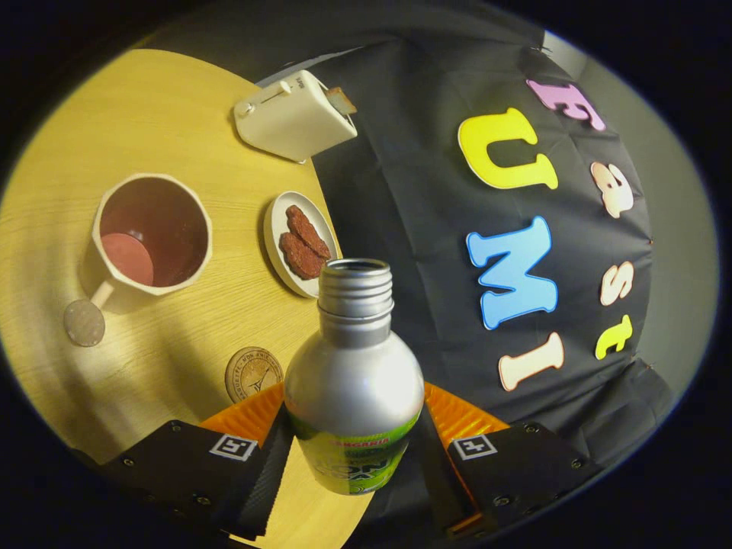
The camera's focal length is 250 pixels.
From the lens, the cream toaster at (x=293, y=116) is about 32.3 cm away.
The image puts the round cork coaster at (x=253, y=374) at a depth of 23.6 cm.
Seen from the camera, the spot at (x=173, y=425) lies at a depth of 5.9 cm.
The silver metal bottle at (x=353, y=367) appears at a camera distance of 8.8 cm.
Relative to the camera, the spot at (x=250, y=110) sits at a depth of 29.2 cm.
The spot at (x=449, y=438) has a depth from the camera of 7.5 cm.
